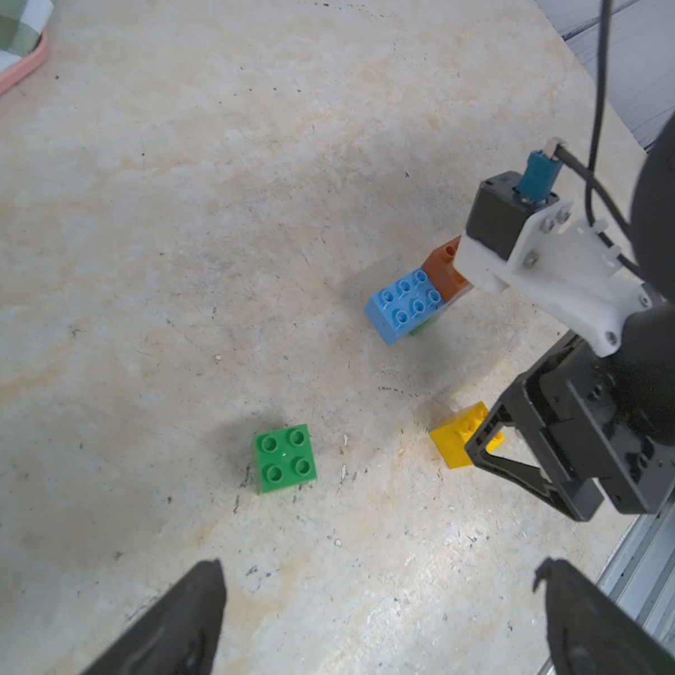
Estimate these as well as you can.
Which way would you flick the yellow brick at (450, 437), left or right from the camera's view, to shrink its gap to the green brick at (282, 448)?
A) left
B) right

A) left

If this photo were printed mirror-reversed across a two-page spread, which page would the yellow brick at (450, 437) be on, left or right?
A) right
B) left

B) left

